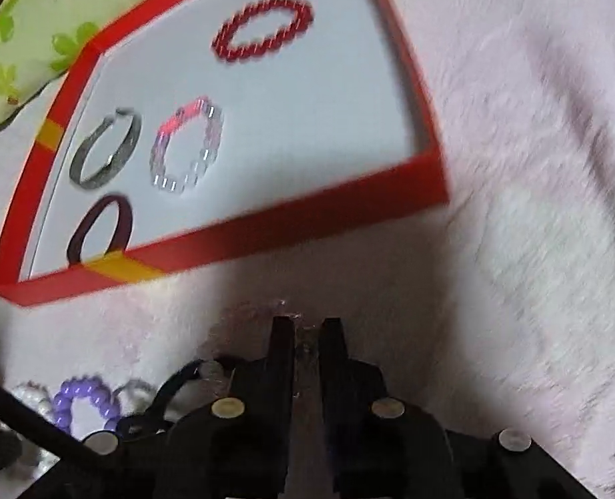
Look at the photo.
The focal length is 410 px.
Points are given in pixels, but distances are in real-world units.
### How far from the spot at pixel (523, 6) is the spot at pixel (259, 185)? Round it. Say it as you would aloud.
Seventeen centimetres

### From the camera, how far is the spot at pixel (315, 314)? Round it. Say it as you would aloud.
Fourteen centimetres

### Please report the distance between the lens and the spot at pixel (217, 301). Round it. Say it as you would aloud.
Sixteen centimetres

### quick q: the spot at pixel (547, 343) farther from cam than the spot at pixel (523, 6)? (Y/N)
N

### Distance, the spot at pixel (217, 301) to the spot at pixel (491, 322)? Round it. Say it as you would aloud.
Ten centimetres

### Report the depth value at the spot at pixel (214, 311). Round it. Say it as you would aloud.
Sixteen centimetres

### Determine whether the spot at pixel (259, 185) or the spot at pixel (491, 322) is closer to the camera.
The spot at pixel (491, 322)

